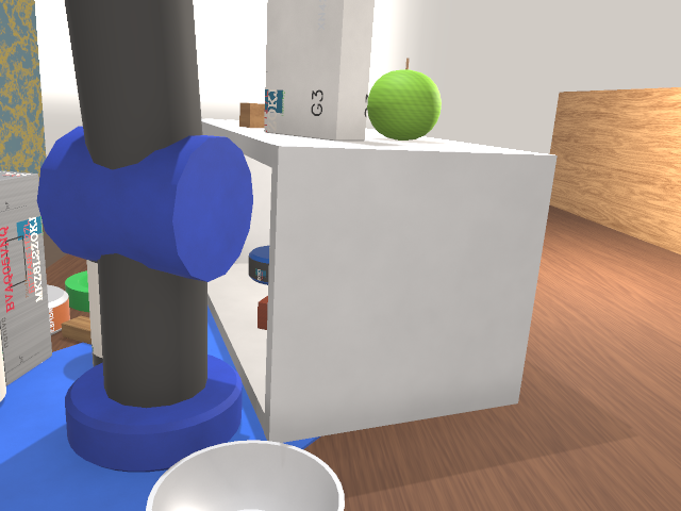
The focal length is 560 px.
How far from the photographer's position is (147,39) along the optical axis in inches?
12.47

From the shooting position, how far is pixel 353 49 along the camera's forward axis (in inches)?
17.41

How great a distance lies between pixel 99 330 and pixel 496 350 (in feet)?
1.119

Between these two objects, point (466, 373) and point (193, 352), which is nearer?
point (193, 352)

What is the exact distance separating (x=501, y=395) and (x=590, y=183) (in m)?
1.139

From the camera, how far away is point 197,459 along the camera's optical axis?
1.104ft

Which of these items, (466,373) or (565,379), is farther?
(565,379)

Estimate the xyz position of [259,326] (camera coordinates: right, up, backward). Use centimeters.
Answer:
(-8.4, -7.3, -57.9)

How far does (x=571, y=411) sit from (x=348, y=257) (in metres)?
0.257

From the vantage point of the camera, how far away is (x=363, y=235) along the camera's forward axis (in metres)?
0.394

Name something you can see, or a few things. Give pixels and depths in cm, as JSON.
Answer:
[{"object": "cube", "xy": [251, 115], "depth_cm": 57.5}]

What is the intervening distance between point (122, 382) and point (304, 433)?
0.135 meters

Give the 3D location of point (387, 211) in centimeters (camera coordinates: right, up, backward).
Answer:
(3.3, 3.1, -39.6)

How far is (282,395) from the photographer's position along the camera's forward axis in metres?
0.404

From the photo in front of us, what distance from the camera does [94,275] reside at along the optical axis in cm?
47.8

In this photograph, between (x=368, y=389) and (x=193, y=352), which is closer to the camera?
(x=193, y=352)

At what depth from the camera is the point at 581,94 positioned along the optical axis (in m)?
1.510

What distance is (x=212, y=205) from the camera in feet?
1.182
